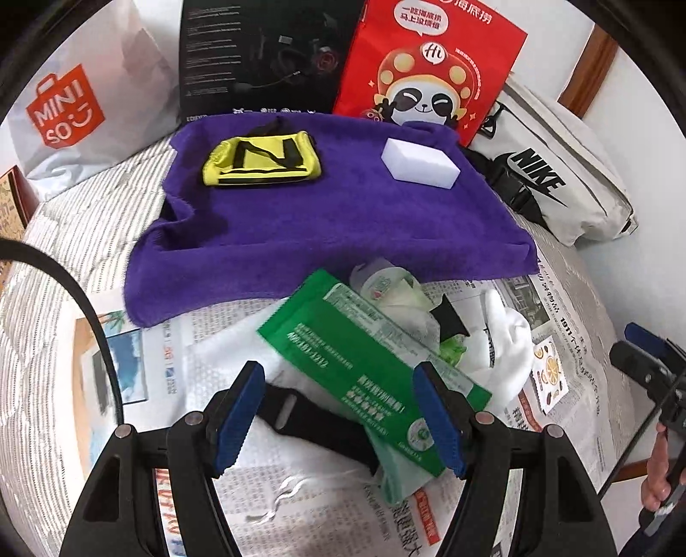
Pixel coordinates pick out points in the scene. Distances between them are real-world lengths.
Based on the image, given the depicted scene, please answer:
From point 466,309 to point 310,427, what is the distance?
155 millimetres

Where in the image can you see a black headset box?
[261,55]

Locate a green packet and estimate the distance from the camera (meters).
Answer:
(364, 367), 0.131 meters

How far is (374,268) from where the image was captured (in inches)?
6.55

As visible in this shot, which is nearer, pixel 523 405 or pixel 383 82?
pixel 523 405

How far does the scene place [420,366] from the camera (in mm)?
103

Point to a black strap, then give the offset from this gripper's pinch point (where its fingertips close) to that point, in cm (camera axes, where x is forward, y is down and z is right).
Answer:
(317, 425), offset (0.2, 3.5, -1.2)

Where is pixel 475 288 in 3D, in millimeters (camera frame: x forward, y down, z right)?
(218, -8, 125)

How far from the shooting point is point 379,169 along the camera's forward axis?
0.268 m

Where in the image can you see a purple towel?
(325, 232)

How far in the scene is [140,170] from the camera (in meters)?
0.209

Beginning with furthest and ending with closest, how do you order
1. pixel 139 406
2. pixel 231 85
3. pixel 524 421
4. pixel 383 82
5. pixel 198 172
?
1. pixel 383 82
2. pixel 231 85
3. pixel 198 172
4. pixel 524 421
5. pixel 139 406

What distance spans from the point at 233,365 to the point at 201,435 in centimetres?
8.2

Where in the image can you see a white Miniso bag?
(64, 110)

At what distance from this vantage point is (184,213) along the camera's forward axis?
0.147m

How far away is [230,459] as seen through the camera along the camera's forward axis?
2.71 inches

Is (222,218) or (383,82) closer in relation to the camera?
(222,218)

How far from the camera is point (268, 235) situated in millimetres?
192

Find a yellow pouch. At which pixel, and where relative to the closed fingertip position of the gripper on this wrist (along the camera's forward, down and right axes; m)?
[261, 161], offset (0.081, -0.160, -0.071)

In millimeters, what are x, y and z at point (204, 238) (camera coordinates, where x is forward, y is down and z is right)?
(176, -45, -101)

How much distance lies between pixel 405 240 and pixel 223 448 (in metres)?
0.161

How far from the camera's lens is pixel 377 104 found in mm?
278

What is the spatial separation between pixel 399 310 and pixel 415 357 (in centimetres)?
2.9
